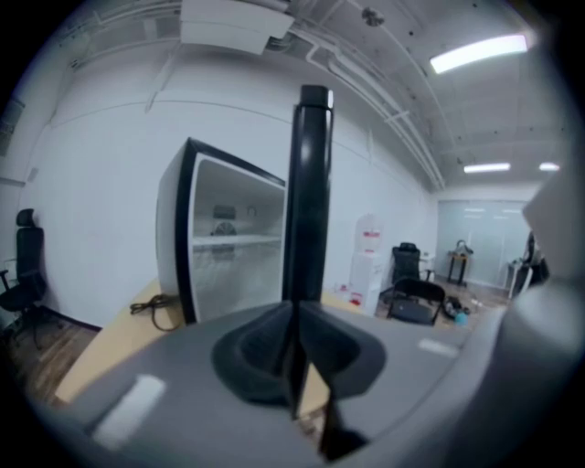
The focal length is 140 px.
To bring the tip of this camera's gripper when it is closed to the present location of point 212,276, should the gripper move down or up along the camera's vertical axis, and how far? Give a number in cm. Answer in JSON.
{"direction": "down", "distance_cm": 9.1}

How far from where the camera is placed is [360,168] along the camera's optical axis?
5.346 ft

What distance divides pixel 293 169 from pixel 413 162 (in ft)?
14.554

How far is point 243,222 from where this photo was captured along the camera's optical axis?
530mm

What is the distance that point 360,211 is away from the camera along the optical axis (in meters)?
1.653

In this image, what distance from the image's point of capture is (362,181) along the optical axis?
1.650 m

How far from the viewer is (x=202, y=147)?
186 mm

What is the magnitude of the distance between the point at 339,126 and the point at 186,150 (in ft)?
6.332

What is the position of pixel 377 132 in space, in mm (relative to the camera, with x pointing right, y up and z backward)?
(1428, 1776, -1832)

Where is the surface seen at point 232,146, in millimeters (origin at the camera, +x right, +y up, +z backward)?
(-493, 708, -939)

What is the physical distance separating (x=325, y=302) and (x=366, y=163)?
194.1 cm

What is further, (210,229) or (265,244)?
(265,244)

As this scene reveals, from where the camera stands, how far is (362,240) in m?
1.563

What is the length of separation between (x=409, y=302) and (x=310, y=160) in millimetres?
1774

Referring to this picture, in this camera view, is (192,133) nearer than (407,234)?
Yes

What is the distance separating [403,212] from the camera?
2317 millimetres

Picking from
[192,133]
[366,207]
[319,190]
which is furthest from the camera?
[366,207]

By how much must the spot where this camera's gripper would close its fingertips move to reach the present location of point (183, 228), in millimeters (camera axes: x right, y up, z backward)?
(-178, 64, -68)

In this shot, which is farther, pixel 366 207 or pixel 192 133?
pixel 366 207

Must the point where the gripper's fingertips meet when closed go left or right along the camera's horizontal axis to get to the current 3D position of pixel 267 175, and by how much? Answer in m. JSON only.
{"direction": "left", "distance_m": 0.077}

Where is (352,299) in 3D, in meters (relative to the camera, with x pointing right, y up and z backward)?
(0.518, -0.575, -1.107)

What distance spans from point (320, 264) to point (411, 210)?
364.9cm

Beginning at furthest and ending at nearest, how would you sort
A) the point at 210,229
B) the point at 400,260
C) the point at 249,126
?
1. the point at 400,260
2. the point at 249,126
3. the point at 210,229

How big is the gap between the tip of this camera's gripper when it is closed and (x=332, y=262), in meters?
1.439

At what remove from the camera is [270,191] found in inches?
16.85

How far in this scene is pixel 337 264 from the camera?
1507 millimetres

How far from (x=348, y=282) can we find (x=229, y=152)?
188.4 cm
